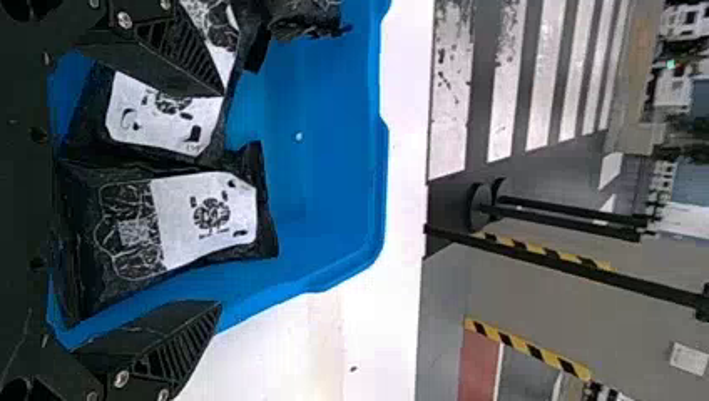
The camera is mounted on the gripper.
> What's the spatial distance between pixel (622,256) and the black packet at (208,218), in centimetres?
Roughly 249.5 cm.
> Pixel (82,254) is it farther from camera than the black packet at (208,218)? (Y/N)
N
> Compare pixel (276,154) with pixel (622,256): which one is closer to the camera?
Pretty sure it's pixel (276,154).
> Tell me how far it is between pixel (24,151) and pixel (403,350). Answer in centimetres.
That's roughly 51.7 cm.
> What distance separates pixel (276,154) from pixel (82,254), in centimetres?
15.6 cm
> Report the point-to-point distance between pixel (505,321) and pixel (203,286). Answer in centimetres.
I'd say 251.4 cm.
